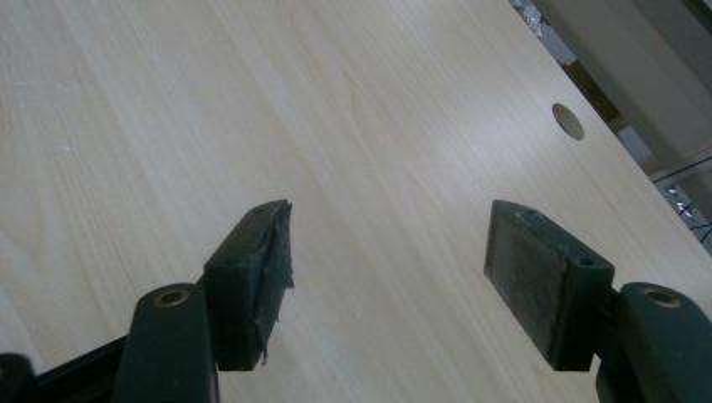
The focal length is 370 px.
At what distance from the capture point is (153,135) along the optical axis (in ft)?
0.590

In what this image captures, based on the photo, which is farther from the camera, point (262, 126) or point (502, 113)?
point (502, 113)

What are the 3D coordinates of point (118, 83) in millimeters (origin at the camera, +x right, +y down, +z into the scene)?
(-120, -60, 184)

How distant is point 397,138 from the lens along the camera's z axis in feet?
0.847

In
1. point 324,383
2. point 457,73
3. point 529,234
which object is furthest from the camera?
point 457,73

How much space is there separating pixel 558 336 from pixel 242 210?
0.490 feet

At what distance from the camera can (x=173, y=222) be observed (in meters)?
0.166

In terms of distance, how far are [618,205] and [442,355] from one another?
285 millimetres

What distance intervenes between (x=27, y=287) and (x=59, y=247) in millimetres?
17

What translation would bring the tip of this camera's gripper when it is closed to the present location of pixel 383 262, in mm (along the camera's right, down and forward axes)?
(7, 29, 96)

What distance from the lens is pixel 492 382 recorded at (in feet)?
0.676

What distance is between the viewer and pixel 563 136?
0.374 meters

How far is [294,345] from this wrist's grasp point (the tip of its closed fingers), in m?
0.088

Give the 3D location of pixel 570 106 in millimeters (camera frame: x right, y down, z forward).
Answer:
(245, -108, 415)

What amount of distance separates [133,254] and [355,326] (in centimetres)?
10.6

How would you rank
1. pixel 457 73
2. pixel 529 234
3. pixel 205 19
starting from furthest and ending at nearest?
pixel 457 73 > pixel 205 19 > pixel 529 234

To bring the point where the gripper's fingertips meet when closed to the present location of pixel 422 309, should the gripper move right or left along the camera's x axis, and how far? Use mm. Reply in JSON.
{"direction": "right", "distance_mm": 29}

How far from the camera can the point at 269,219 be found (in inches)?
3.26

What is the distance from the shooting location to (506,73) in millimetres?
378

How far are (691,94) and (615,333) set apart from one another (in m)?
1.035

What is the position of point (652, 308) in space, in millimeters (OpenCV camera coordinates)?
(51, 18, 62)

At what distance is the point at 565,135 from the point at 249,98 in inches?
12.73

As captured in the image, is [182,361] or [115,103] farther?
[115,103]

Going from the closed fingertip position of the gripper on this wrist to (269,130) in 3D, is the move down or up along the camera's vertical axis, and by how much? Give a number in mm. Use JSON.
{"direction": "up", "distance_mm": 48}

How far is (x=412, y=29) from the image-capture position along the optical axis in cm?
33.2

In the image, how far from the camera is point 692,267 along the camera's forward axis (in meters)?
0.379

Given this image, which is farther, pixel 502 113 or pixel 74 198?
pixel 502 113
